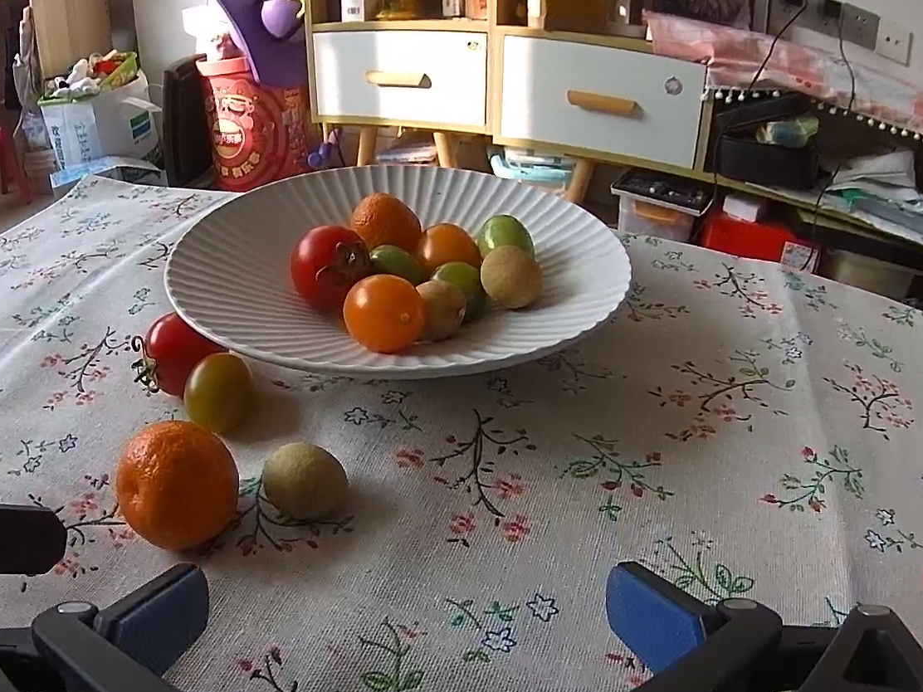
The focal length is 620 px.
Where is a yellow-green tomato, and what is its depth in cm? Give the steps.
Location: (220, 390)
Endpoints: (190, 376), (253, 407)
Size in the image = √((253 - 190)² + (407 - 376)²) = 70 px
Physical size ≈ 2.7 cm
Depth = focal length · physical size / size in the image = 620 · 2.7 / 70 = 23.9 cm
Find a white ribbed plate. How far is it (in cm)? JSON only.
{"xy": [229, 281], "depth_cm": 26.4}
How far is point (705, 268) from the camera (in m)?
0.32
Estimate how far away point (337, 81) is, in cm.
107.1
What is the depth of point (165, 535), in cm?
17.4
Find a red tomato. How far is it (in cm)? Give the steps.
Location: (330, 259)
Endpoints: (301, 296), (355, 232)
Size in the image = √((355 - 301)² + (296 - 232)²) = 84 px
Physical size ≈ 3.6 cm
Depth = focal length · physical size / size in the image = 620 · 3.6 / 84 = 26.6 cm
